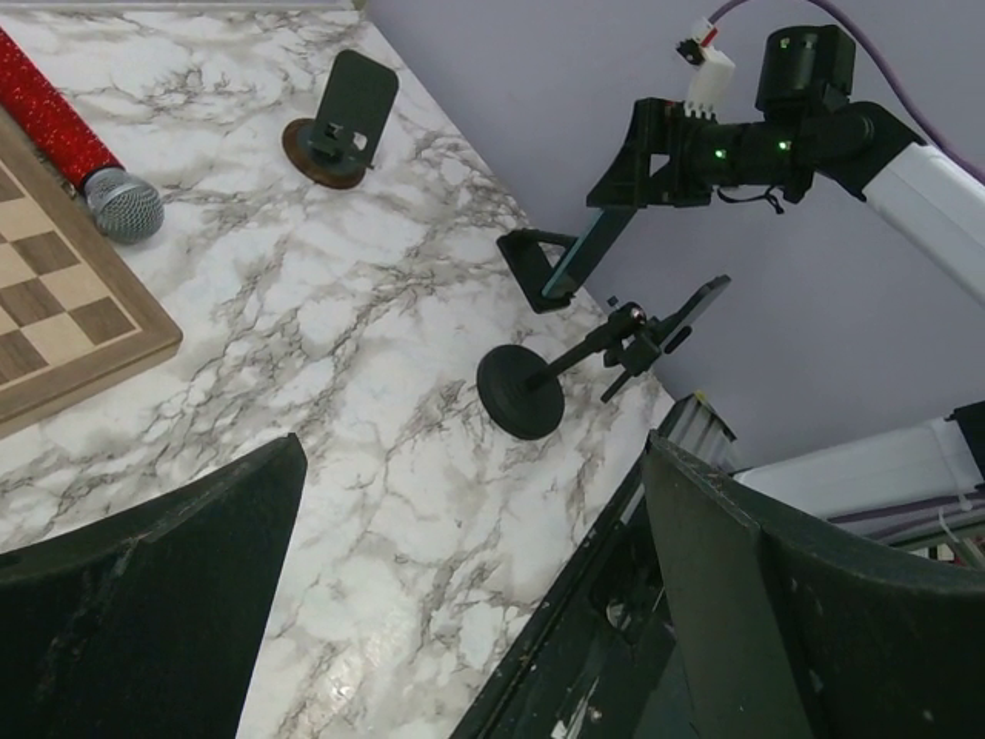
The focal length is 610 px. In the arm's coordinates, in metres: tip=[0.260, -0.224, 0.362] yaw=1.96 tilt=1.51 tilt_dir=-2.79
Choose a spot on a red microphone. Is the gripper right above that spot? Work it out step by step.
Red microphone: pixel (125, 203)
Spot straight below the gripper: (178, 665)
Gap right in the picture ≈ -0.136 m
Gap up in the picture ≈ 0.298 m
Picture right, in the arm's axes = (cos(yaw), sin(yaw)) = (cos(1.96), sin(1.96)) = (-0.379, 0.925)
Picture up, in the arm's axes = (-sin(yaw), cos(yaw)) = (-0.925, -0.379)
Move = gap right * picture right + gap up * picture up = -0.136 * (-0.379, 0.925) + 0.298 * (-0.925, -0.379) = (-0.224, -0.239) m
Target = tip + move = (0.260, -0.224) + (-0.224, -0.239) = (0.036, -0.463) m
Distance to move = sqrt((-0.224)^2 + (-0.239)^2) = 0.328 m
Lined up (within 0.02 m)? 0.328 >= 0.02, so no
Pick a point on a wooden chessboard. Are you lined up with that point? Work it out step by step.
Wooden chessboard: pixel (83, 327)
Spot straight below the gripper: (178, 665)
Gap right in the picture ≈ -0.126 m
Gap up in the picture ≈ 0.196 m
Picture right, in the arm's axes = (cos(yaw), sin(yaw)) = (cos(1.96), sin(1.96)) = (-0.379, 0.925)
Picture up, in the arm's axes = (-sin(yaw), cos(yaw)) = (-0.925, -0.379)
Move = gap right * picture right + gap up * picture up = -0.126 * (-0.379, 0.925) + 0.196 * (-0.925, -0.379) = (-0.134, -0.191) m
Target = tip + move = (0.260, -0.224) + (-0.134, -0.191) = (0.126, -0.415) m
Distance to move = sqrt((-0.134)^2 + (-0.191)^2) = 0.233 m
Lined up (within 0.02 m)? 0.233 >= 0.02, so no
